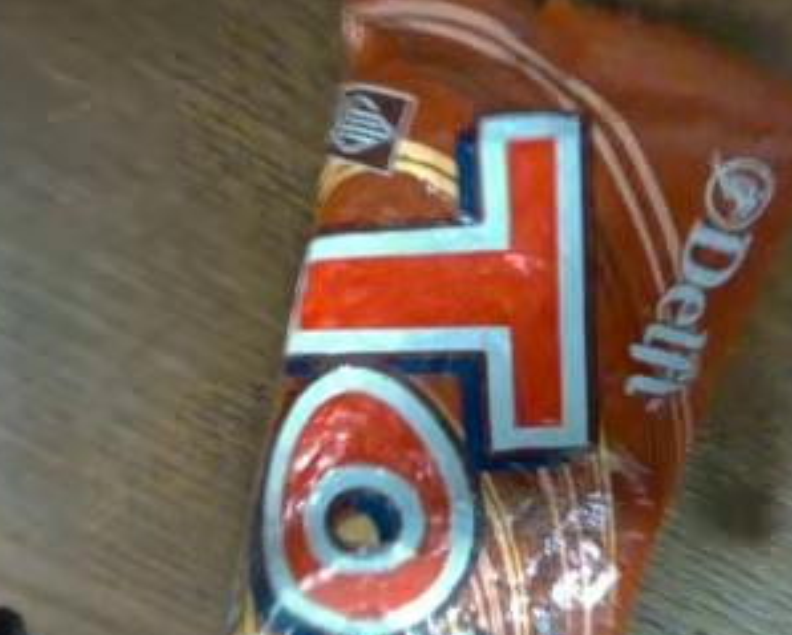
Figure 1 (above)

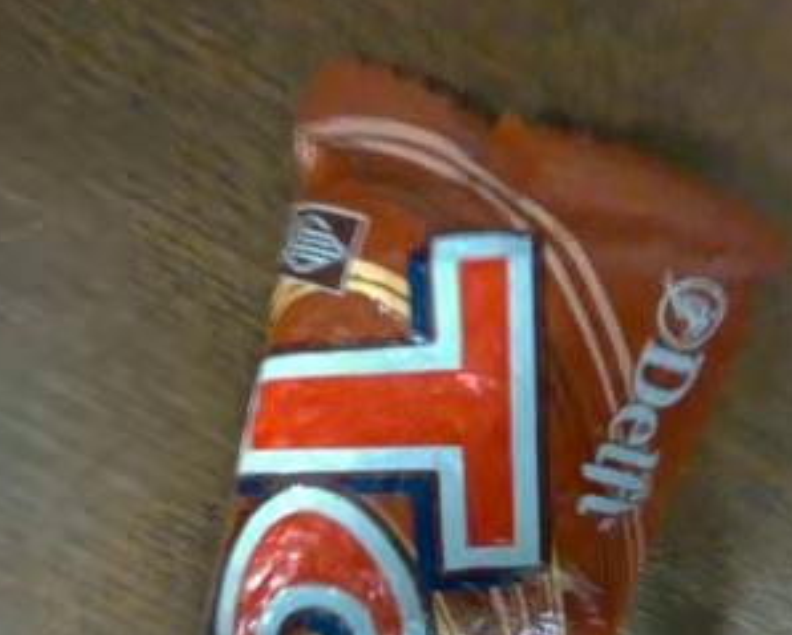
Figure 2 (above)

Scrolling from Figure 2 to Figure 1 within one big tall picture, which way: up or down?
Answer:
Down.
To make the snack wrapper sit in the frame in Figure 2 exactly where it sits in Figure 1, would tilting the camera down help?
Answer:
Yes.
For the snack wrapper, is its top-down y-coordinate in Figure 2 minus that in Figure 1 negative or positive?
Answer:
Positive.
